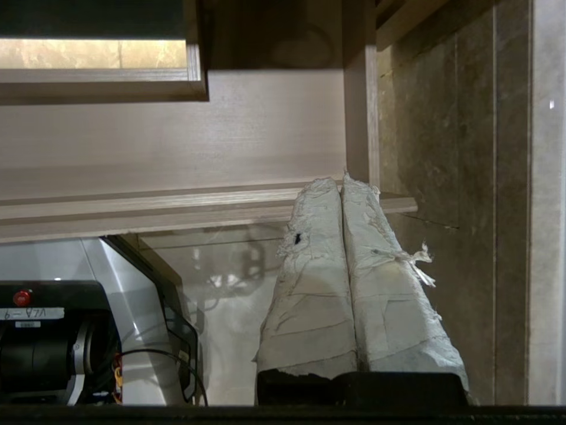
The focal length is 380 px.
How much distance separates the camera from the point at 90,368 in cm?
68.7

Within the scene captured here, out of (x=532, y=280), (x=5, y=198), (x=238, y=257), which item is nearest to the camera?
(x=532, y=280)

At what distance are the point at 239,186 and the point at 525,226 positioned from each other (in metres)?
0.436

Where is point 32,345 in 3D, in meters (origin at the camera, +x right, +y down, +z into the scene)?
(-0.438, 0.232, 0.680)

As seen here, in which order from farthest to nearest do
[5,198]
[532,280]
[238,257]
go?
[238,257], [5,198], [532,280]

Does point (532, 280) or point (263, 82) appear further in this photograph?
point (263, 82)

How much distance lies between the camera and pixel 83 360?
2.237ft

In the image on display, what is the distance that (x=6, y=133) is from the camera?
0.590 metres

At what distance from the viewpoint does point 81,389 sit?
0.685 meters

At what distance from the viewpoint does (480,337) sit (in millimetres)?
529

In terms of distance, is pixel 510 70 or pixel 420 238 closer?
pixel 510 70

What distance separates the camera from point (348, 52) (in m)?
0.633

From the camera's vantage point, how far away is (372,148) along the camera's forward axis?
1.917 feet

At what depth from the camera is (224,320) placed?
0.950 meters

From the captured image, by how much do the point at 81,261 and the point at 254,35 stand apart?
487mm

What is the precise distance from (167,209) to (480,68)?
463 millimetres

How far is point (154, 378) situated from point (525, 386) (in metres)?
0.590

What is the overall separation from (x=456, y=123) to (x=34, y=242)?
0.693 metres

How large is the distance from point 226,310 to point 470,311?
1.941 feet

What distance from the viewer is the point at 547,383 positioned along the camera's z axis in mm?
434

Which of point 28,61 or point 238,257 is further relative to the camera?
point 238,257

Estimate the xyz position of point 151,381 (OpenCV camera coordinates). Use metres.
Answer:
(-0.236, 0.303, 0.689)

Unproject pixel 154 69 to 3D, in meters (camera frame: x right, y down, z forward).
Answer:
(-0.170, -0.190, 0.512)
